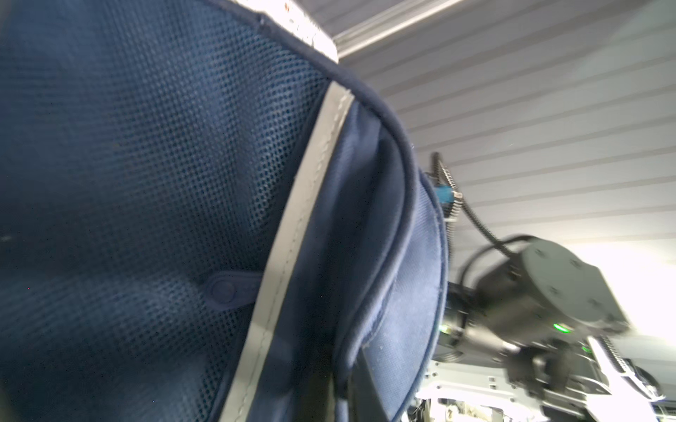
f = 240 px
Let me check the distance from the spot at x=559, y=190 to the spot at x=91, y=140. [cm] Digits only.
78.2
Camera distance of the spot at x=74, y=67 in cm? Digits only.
6.1
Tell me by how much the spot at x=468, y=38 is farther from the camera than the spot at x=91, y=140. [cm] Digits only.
53.8
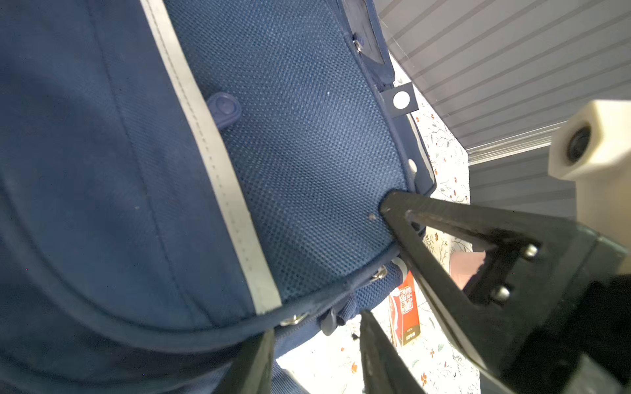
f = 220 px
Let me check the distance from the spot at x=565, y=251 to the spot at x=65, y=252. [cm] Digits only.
16.8
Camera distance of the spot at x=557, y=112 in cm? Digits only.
56.1
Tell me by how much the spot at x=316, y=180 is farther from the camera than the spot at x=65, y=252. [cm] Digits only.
5.0
